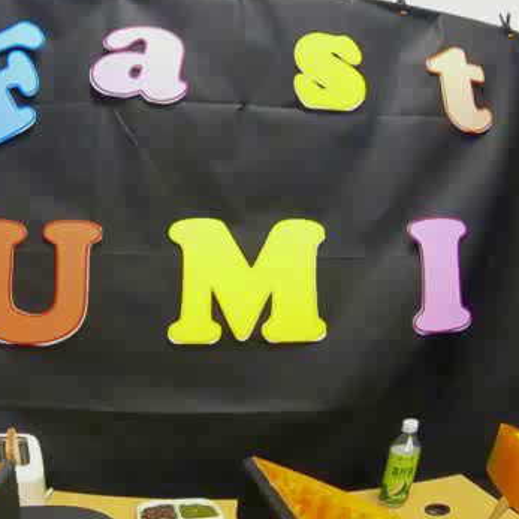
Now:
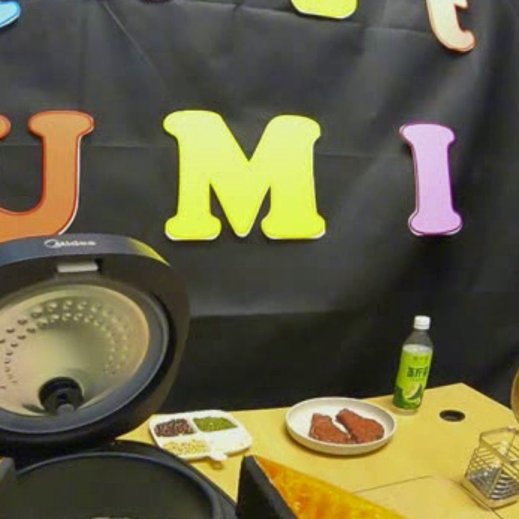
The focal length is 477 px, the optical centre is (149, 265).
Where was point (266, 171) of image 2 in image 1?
[268, 276]
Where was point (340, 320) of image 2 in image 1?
[336, 419]
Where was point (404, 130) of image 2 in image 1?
[412, 228]
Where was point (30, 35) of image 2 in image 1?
[45, 142]
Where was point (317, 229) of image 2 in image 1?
[318, 332]
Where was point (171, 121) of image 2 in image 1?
[176, 229]
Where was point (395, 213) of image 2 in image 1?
[399, 313]
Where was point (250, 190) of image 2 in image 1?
[251, 296]
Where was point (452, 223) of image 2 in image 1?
[460, 319]
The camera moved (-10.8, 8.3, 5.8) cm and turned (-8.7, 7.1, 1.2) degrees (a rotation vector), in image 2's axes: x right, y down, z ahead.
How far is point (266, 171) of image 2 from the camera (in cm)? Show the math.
Same point in image 1: (268, 276)
Lens distortion: too large to triangulate
Depth ~ 89.8 cm
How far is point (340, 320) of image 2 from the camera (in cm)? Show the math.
Same point in image 1: (336, 419)
Lens distortion: too large to triangulate
Depth ~ 94.7 cm
